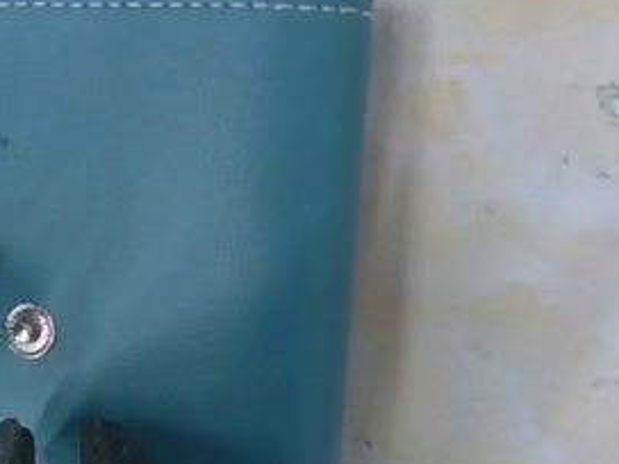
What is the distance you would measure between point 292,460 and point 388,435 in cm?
1.6

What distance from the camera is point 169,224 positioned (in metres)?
0.15

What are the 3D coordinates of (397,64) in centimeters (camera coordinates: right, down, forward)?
(1.2, -2.4, 15.0)

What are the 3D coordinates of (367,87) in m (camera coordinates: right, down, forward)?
(0.007, -0.020, 0.146)

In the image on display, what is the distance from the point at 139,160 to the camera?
0.488 feet

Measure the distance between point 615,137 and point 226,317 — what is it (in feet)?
0.19

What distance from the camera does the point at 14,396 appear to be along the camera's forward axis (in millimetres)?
157

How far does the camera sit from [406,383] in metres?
0.15

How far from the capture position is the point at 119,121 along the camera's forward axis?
0.15 meters

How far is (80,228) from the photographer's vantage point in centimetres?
15.2

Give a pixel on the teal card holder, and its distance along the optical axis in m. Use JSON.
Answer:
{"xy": [137, 271], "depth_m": 0.150}

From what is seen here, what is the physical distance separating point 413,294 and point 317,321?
1.6cm

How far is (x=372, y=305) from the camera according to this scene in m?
0.15

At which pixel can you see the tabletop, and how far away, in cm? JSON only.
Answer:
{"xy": [601, 92], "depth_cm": 14.6}

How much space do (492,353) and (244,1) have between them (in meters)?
0.06

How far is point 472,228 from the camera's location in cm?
15.0
